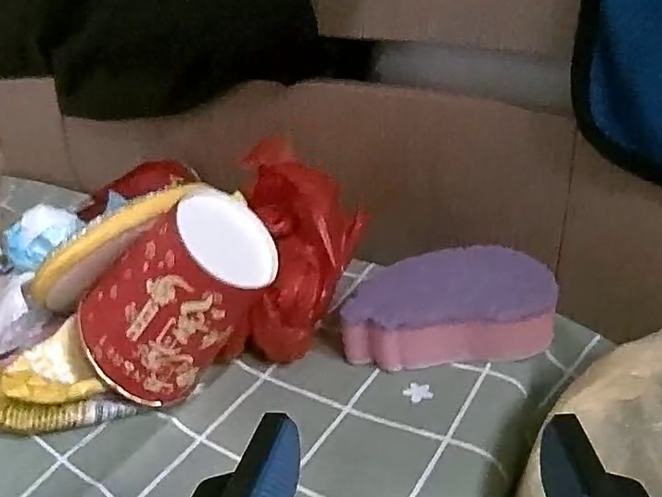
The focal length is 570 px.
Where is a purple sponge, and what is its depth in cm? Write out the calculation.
Pixel: (460, 303)
Edge pixels: (339, 317), (558, 297)
Span in pixels = sqrt((558 - 339)**2 + (317 - 297)**2) = 220 px
Real span ~ 10.6 cm
Depth = focal length * real span / span in pixels = 570 * 10.6 / 220 = 27.5 cm
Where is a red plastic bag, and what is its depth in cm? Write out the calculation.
Pixel: (302, 252)
Edge pixels: (305, 164), (306, 351)
Span in pixels = sqrt((306 - 305)**2 + (351 - 164)**2) = 187 px
Real span ~ 9.0 cm
Depth = focal length * real span / span in pixels = 570 * 9.0 / 187 = 27.4 cm
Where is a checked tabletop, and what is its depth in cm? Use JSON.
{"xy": [386, 484], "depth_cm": 21.4}
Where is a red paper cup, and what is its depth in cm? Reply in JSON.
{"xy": [172, 308], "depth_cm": 20.3}
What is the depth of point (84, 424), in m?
0.225
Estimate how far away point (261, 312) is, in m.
0.245
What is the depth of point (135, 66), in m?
0.341
